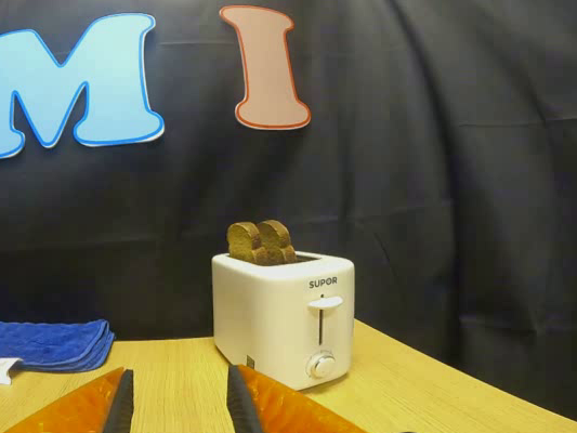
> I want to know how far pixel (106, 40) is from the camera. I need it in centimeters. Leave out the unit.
50.7
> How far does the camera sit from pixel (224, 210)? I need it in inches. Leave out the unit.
23.0
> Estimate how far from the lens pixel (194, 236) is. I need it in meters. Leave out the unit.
0.559
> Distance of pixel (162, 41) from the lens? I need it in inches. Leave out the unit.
21.8
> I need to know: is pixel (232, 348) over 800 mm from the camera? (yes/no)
No.
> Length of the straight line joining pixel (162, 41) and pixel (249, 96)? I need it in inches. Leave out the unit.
8.2
